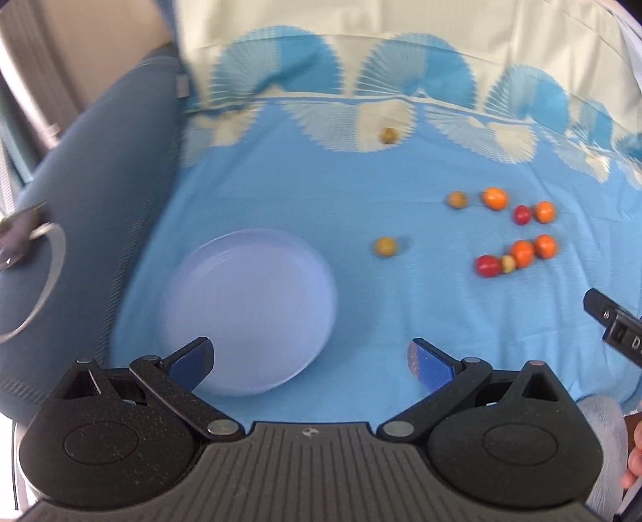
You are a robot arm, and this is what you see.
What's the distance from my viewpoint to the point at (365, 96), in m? 0.497 m or so.
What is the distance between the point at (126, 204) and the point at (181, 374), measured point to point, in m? approx 0.328 m
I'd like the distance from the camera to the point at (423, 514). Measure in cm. 3.5 cm or so.
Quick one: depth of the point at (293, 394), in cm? The depth is 27.7 cm.
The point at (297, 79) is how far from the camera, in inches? 18.7 in or so.
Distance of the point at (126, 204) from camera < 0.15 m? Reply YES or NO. NO
